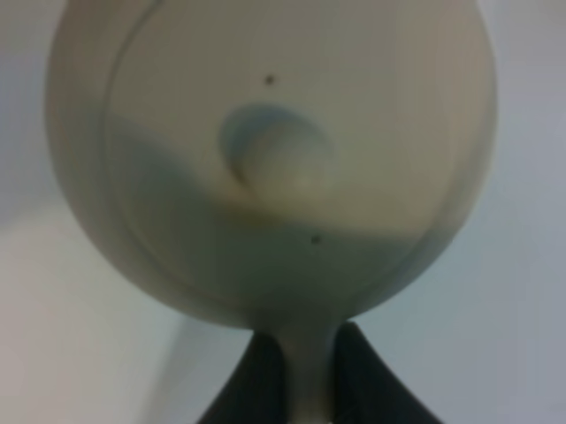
[INFO] deeper object, pixel <32, 25> vs pixel <393, 405>: Pixel <32, 25>
[INFO] distance from camera to pixel <257, 359>: 0.098 meters
[INFO] pixel <366, 384> distance from viewpoint: 0.089 meters
[INFO] range to pixel <354, 339>: 0.106 meters
[INFO] pixel <393, 390> z-depth: 0.087 meters
[INFO] distance camera to pixel <356, 359>: 0.097 meters
[INFO] pixel <356, 359> ↔ pixel <393, 390> distance: 0.012 meters
[INFO] distance between pixel <393, 405> and pixel <354, 339>: 0.024 meters
